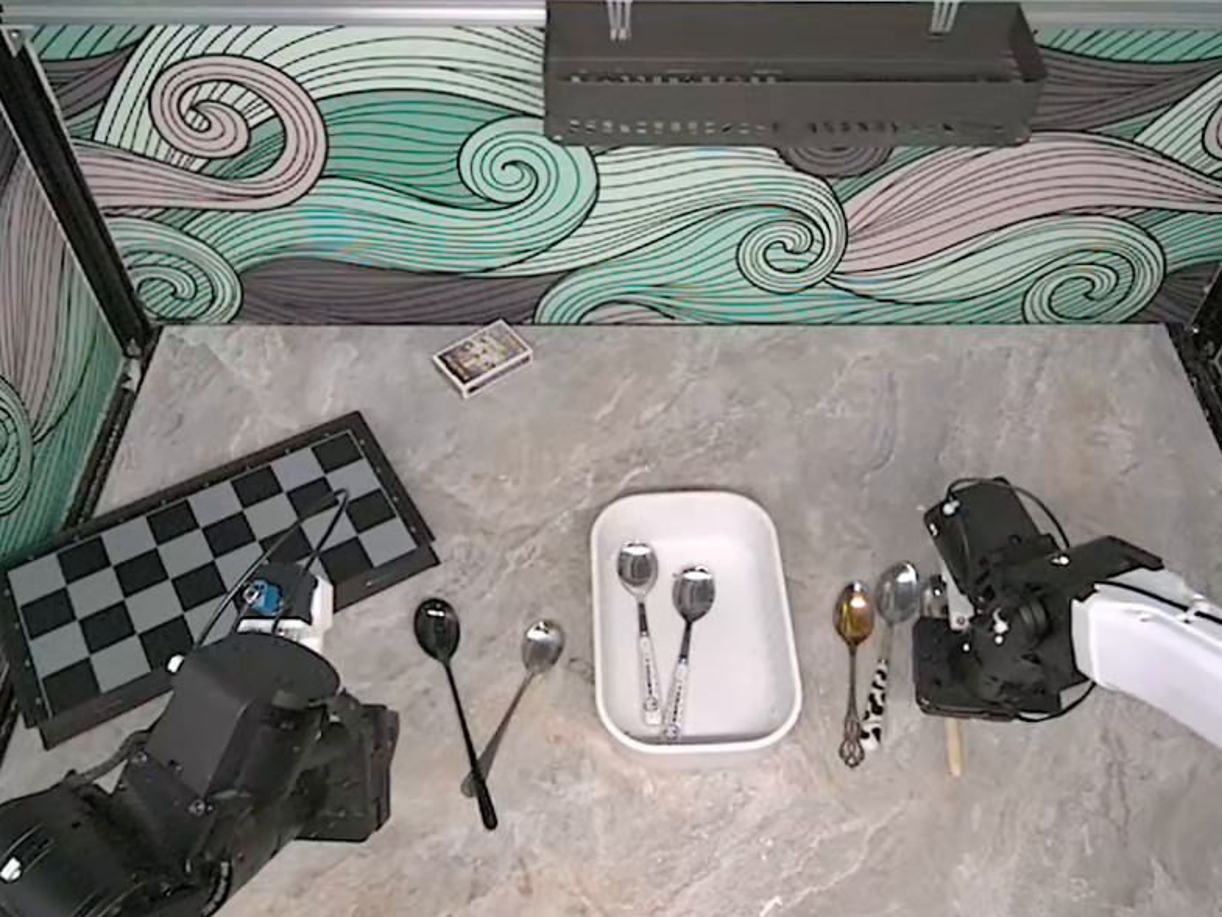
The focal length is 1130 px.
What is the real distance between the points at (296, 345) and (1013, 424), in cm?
76.6
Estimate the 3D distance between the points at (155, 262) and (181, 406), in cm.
16.5
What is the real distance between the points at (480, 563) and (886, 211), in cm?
54.8
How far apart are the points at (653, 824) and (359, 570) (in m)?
0.336
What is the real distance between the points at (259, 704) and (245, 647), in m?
0.038
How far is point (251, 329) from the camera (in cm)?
126.4
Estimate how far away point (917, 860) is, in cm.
87.4
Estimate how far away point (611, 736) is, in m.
0.874
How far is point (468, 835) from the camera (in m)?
0.884
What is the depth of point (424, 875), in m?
0.866
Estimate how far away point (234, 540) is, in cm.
101.4
